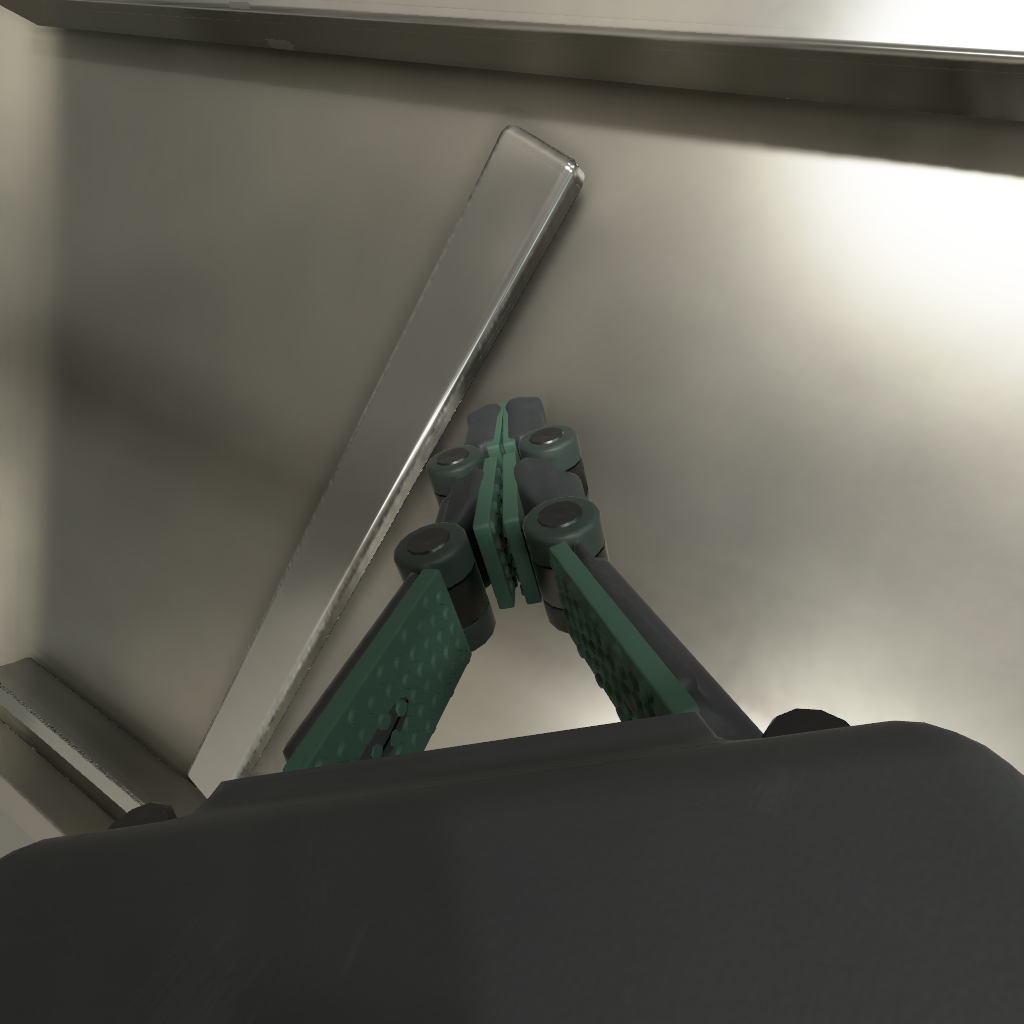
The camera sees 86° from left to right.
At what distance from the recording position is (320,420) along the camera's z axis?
9.43 inches

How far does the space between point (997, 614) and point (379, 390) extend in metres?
0.203

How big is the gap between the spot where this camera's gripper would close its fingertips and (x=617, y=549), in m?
0.053

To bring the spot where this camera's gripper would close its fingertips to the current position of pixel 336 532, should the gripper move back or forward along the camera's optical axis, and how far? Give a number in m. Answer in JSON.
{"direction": "forward", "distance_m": 0.053}

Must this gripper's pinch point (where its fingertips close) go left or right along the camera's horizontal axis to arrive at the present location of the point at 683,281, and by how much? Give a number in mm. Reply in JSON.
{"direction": "right", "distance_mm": 53}

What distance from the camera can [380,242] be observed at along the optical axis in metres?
0.213

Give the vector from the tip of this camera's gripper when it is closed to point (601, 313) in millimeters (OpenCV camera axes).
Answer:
(30, -49, 13)

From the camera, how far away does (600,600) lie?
3.45 inches

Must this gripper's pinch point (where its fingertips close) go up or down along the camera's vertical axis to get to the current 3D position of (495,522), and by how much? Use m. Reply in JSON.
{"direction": "down", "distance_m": 0.019}

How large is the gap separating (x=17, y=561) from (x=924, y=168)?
50.6 cm

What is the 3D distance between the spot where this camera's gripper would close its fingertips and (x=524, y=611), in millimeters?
70

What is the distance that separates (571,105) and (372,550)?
6.73 inches

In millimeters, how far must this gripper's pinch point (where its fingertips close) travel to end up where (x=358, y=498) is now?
76

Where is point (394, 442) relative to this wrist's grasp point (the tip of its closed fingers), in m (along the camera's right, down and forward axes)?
(-0.043, -0.009, 0.034)

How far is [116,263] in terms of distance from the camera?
0.279 m

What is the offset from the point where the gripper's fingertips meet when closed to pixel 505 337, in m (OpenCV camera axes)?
(-0.002, -0.046, 0.028)

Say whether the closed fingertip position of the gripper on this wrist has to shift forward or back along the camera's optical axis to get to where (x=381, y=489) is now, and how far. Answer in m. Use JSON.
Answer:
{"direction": "forward", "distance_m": 0.040}

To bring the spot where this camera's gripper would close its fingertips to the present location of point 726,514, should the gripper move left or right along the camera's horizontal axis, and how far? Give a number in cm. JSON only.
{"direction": "right", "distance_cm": 6.9}

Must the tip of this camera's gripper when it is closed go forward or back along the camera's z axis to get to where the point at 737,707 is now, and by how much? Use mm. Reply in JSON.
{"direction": "back", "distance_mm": 95}

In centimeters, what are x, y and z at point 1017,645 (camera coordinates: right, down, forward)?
(13.8, 3.6, 15.0)
